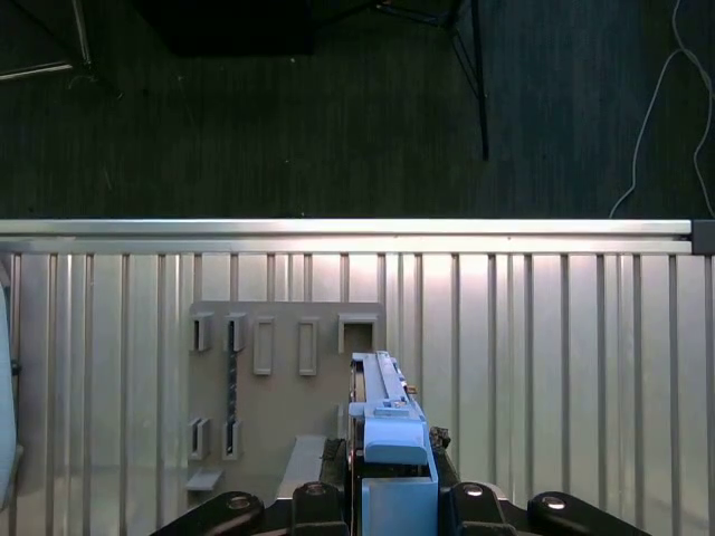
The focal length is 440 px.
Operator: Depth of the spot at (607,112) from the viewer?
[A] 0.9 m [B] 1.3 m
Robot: B
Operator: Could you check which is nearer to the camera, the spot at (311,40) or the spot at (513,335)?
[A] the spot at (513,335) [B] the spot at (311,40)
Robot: A
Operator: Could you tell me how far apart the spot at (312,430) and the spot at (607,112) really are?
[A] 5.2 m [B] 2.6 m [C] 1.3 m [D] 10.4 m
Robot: C
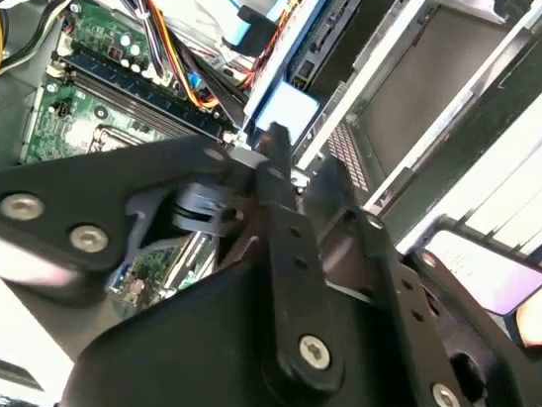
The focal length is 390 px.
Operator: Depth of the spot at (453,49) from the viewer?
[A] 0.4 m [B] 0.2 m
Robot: B
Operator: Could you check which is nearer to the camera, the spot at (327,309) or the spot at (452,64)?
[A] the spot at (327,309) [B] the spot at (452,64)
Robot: A
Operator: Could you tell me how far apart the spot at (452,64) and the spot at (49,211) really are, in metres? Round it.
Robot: 0.2 m
